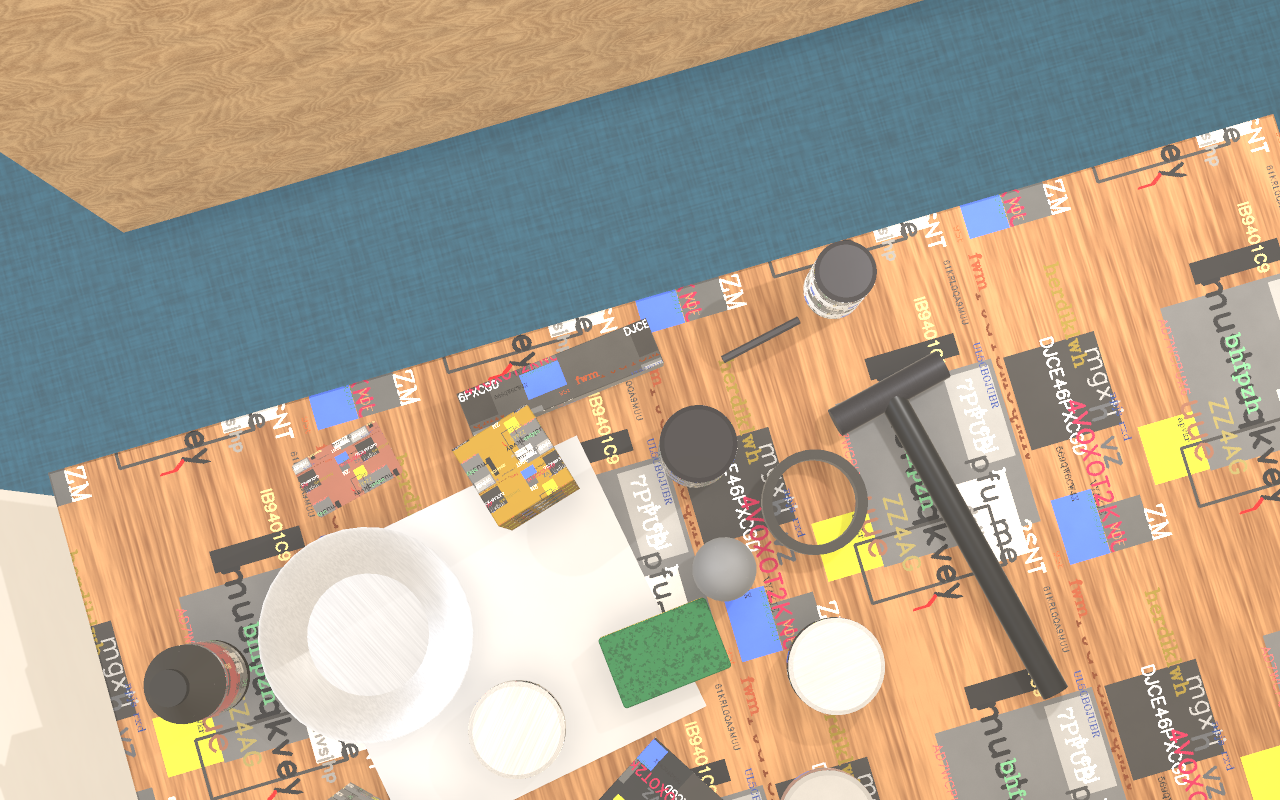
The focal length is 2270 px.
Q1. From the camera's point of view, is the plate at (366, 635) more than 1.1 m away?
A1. yes

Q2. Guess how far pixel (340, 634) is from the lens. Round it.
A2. Depth: 2.0 m.

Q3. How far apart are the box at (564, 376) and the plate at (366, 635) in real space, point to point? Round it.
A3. I'd say 0.3 m.

